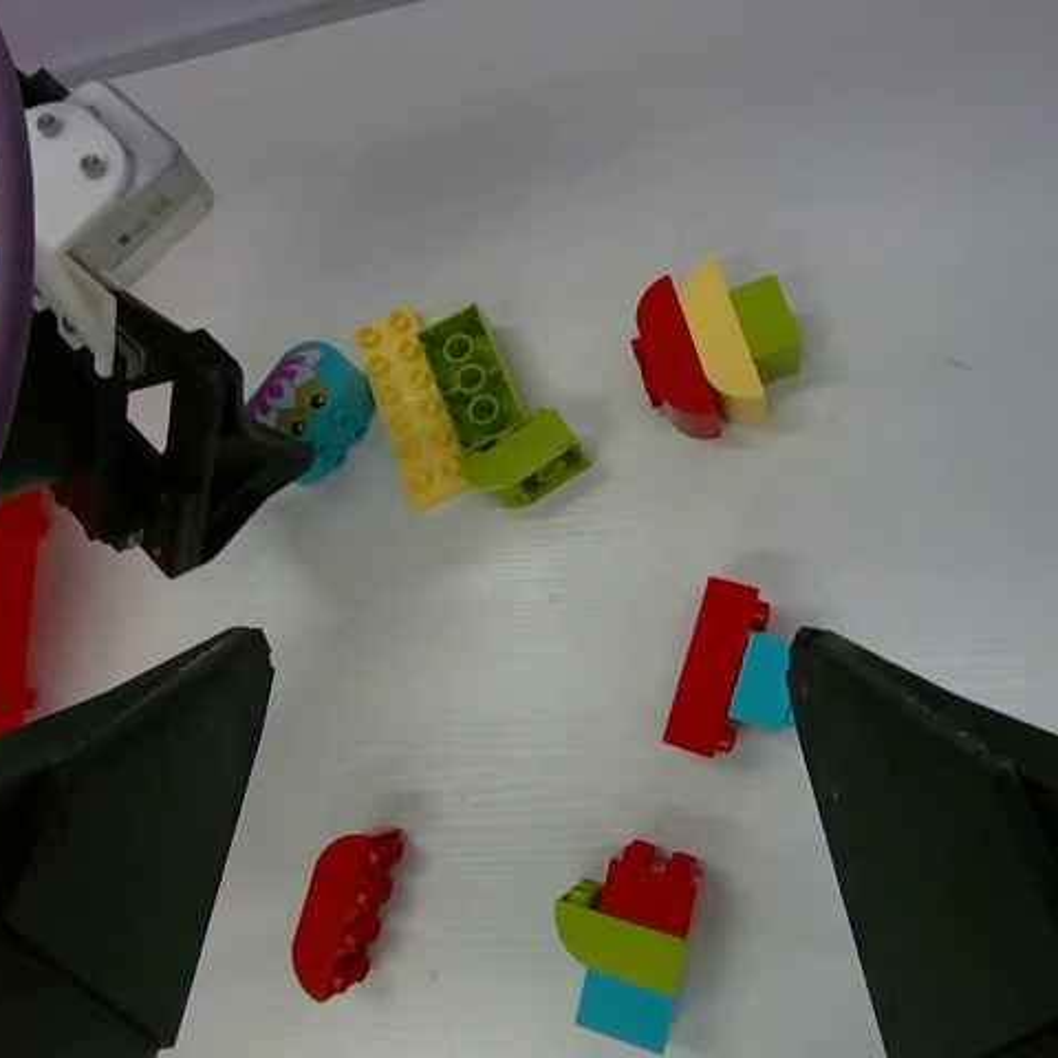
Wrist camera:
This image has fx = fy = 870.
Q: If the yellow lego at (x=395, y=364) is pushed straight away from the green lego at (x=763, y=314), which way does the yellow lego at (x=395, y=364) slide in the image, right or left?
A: Left.
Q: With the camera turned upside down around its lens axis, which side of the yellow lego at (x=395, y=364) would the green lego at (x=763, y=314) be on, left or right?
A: Left.
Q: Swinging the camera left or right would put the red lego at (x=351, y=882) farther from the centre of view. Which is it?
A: Right.
